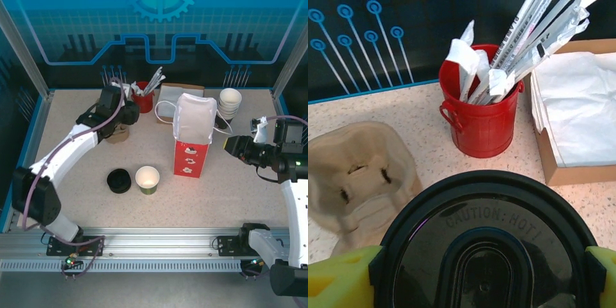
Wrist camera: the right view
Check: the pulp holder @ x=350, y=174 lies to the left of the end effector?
Yes
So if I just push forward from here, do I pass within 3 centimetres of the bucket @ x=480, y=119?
Yes
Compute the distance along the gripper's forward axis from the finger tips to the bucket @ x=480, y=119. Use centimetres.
21.8 centimetres.
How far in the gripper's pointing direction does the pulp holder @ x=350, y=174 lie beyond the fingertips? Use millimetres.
Around 190 millimetres to go.
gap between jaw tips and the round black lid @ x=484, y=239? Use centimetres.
Estimated at 0.8 centimetres.
